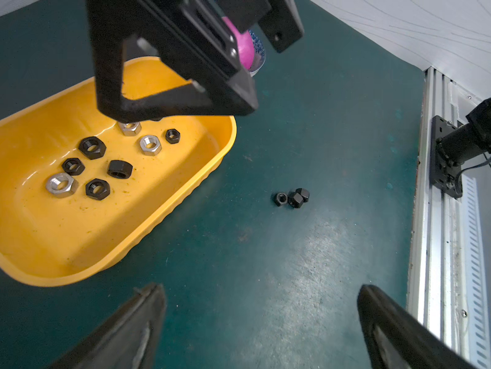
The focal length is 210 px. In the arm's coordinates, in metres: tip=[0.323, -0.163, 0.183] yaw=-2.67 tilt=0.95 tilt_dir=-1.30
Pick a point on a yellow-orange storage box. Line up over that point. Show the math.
Yellow-orange storage box: at (48, 231)
Going straight down, the gripper lands at: (222, 291)
Offset right in the picture: about -0.188 m
Offset up in the picture: about 0.056 m
Picture right, in the arm's axes = (cos(yaw), sin(yaw)) = (cos(-2.67), sin(-2.67)) = (-0.891, -0.454)
Picture up, in the arm's axes = (-sin(yaw), cos(yaw)) = (0.454, -0.891)
Move = offset right * picture right + offset up * picture up = -0.188 * (-0.891, -0.454) + 0.056 * (0.454, -0.891) = (0.193, 0.035) m
New position = tip + move = (0.323, -0.163) + (0.193, 0.035) = (0.516, -0.128) m
Length of the move = sqrt(0.193^2 + 0.035^2) = 0.196 m
Lined up before moving (within 0.02 m)? 0.196 >= 0.02, so no
